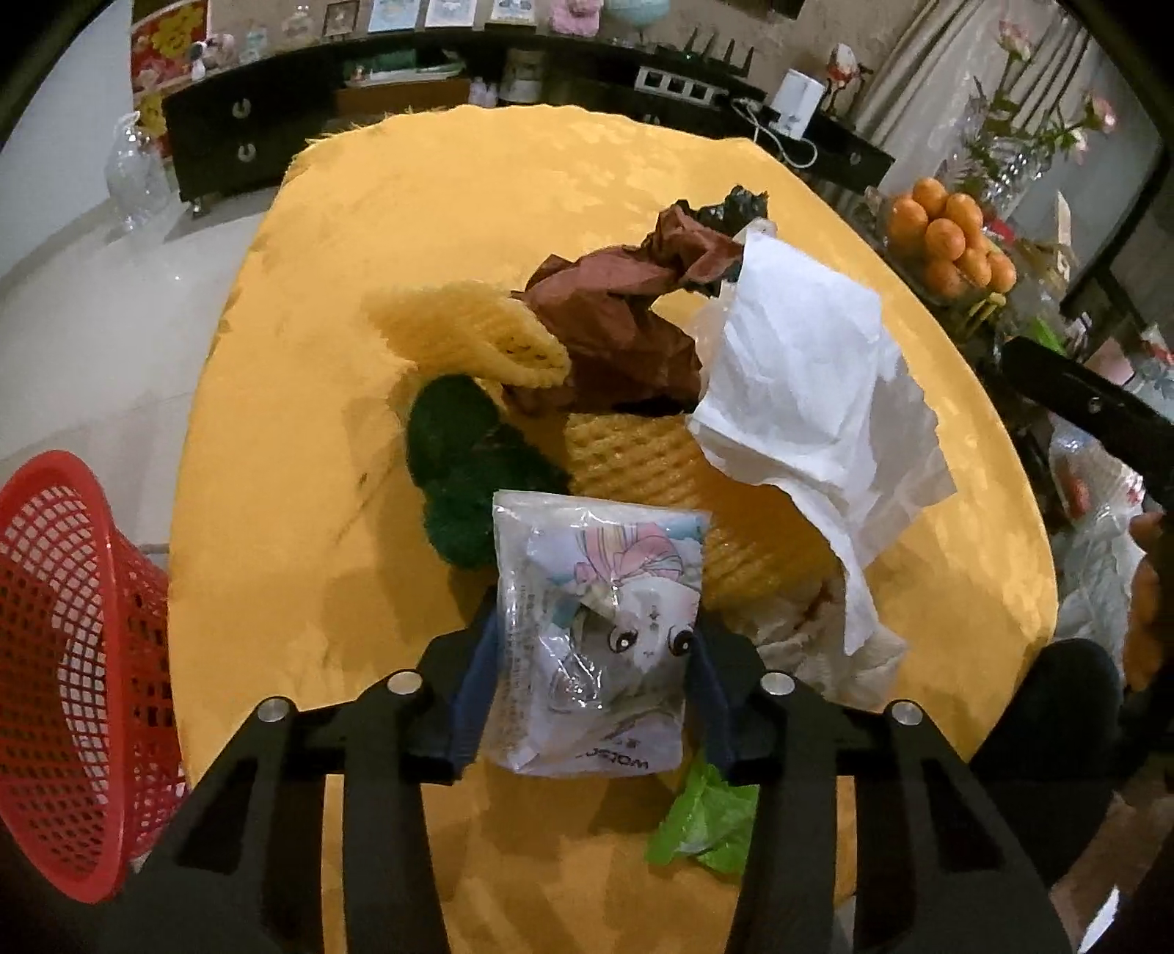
Prompt: depth of the toy packet
Report lengths in millimetres. No need to be exact.
Response: 97

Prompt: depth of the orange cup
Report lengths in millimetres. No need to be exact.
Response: not in frame

